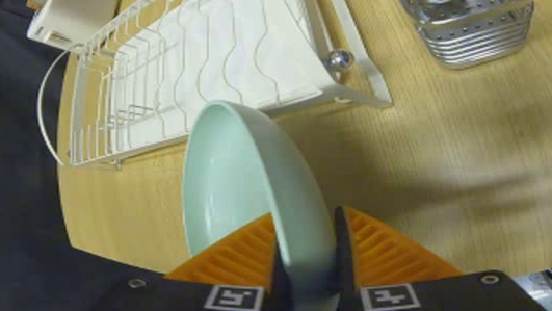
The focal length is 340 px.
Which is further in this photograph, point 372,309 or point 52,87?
point 52,87

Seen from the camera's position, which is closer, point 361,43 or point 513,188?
point 513,188

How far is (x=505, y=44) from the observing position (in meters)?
0.194

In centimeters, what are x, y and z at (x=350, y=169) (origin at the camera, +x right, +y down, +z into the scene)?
(6.4, 1.5, 28.9)

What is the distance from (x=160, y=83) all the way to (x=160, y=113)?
0.052 m

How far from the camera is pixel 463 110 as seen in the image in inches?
9.20

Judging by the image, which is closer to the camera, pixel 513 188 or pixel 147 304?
pixel 147 304

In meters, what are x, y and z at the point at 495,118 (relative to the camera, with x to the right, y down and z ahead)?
(0.164, -0.026, 0.217)

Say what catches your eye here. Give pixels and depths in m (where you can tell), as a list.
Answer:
- dish rack [211, 43]: 0.396 m
- pale-green plate [242, 177]

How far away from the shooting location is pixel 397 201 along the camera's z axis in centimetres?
26.2

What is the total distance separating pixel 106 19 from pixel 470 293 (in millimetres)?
741

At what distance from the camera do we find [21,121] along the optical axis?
0.893m

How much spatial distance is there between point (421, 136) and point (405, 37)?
0.101 metres

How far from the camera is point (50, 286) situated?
82.3 centimetres

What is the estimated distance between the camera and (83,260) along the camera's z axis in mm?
961

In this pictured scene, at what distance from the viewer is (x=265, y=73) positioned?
338 mm

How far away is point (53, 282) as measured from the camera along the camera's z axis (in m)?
0.836

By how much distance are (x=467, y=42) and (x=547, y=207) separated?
0.154 metres
